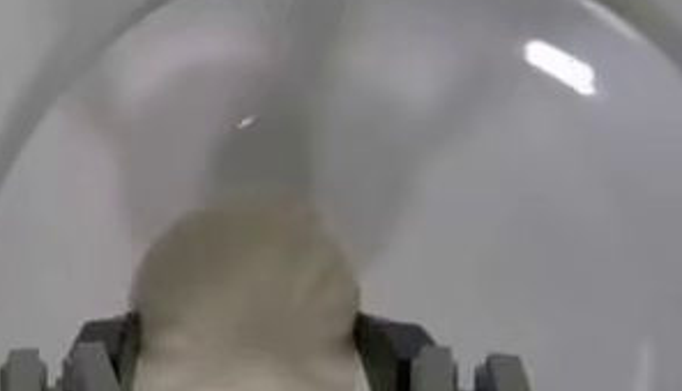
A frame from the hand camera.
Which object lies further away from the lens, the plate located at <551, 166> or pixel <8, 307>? plate located at <551, 166>
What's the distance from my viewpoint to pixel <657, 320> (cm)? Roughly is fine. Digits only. 34
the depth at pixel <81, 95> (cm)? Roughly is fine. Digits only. 26
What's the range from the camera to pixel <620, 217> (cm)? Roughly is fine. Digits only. 33
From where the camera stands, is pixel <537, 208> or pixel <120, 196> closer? pixel <120, 196>
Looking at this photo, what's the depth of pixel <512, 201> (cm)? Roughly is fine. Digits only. 32
